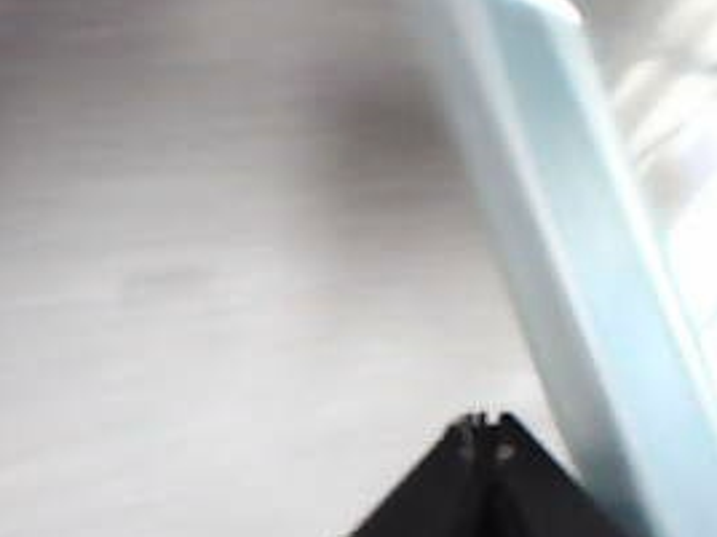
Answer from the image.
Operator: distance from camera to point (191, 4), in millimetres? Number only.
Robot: 195
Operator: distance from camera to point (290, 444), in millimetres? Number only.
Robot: 236
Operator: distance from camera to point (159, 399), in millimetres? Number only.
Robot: 205
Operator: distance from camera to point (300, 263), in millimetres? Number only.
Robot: 229
